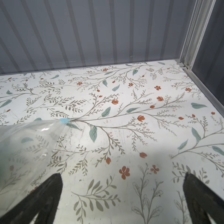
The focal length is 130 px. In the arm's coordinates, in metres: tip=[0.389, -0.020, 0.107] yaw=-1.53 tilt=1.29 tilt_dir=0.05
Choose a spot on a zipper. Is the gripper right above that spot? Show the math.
Zipper: pixel (64, 120)
Spot straight below the gripper: (123, 210)
Offset right in the picture: about -0.120 m
Offset up in the picture: about 0.144 m
Picture right, in the arm's axes = (cos(yaw), sin(yaw)) = (cos(-1.53), sin(-1.53)) = (0.041, -0.999)
Picture up, in the arm's axes = (-sin(yaw), cos(yaw)) = (0.999, 0.041)
Move = offset right * picture right + offset up * picture up = -0.120 * (0.041, -0.999) + 0.144 * (0.999, 0.041) = (0.139, 0.126) m
Target = tip + move = (0.389, -0.020) + (0.139, 0.126) = (0.528, 0.106) m
Distance to move = sqrt(0.139^2 + 0.126^2) = 0.188 m
Lined up (within 0.02 m)? 0.188 >= 0.02, so no
